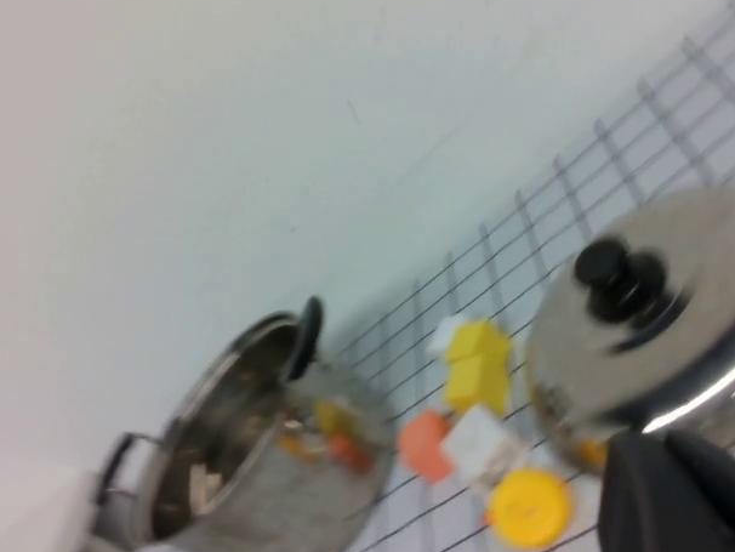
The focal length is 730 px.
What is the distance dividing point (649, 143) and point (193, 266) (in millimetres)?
485

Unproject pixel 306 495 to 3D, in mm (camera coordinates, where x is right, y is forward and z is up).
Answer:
(-49, 592, -177)

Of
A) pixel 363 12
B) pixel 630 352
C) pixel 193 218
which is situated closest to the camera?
pixel 630 352

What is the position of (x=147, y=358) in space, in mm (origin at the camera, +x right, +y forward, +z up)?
(-268, 897, -101)

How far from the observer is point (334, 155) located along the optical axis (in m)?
0.749

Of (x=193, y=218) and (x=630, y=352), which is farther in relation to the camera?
(x=193, y=218)

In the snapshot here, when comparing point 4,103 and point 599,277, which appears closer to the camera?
point 599,277

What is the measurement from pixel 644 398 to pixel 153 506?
0.445 meters

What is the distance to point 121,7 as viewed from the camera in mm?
665

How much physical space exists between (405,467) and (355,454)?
0.044m

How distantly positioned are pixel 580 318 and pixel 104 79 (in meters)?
0.491

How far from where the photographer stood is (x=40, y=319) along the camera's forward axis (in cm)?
86.3

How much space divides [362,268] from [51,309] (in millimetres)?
363

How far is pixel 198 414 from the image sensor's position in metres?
0.737

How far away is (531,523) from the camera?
44.9 centimetres

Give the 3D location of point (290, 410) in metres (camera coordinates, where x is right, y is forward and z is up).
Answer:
(-0.062, 0.591, -0.109)

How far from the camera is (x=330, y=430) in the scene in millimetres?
610

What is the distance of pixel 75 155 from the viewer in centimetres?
74.6

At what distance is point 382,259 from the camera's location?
2.685 ft

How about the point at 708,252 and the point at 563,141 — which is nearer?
the point at 708,252

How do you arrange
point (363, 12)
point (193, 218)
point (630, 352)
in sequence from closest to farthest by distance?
point (630, 352) < point (363, 12) < point (193, 218)

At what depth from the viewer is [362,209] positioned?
784 mm

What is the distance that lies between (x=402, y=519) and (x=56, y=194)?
48.5 cm
